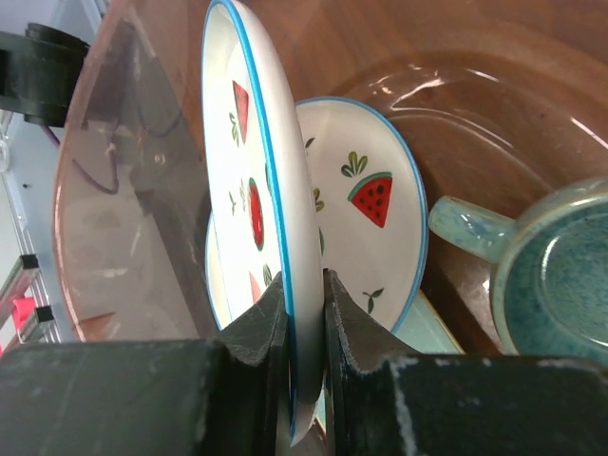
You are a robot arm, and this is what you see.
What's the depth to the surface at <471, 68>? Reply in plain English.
In camera coordinates, the surface at <471, 68> has a depth of 234 millimeters.
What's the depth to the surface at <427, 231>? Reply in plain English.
In camera coordinates, the surface at <427, 231> has a depth of 203 millimeters.
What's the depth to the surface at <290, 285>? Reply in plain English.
In camera coordinates, the surface at <290, 285> has a depth of 102 millimeters.
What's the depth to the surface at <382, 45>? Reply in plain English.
In camera coordinates, the surface at <382, 45> has a depth of 270 millimeters.
